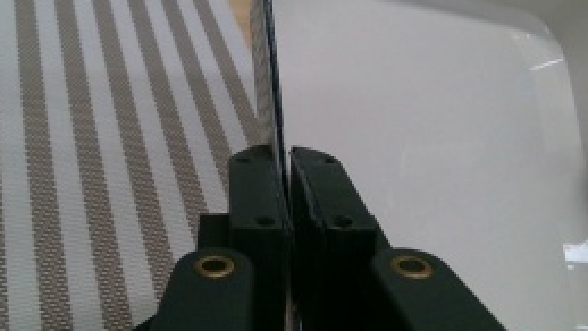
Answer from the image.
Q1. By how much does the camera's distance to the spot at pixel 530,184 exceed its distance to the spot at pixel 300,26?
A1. ~2.7 cm

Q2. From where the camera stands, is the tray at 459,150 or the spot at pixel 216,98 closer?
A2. The tray at 459,150

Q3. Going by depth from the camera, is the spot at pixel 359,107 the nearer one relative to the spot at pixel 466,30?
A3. Yes

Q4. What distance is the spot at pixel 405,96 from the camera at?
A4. ~17.5 cm

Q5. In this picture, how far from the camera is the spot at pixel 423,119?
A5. ~17.7 cm

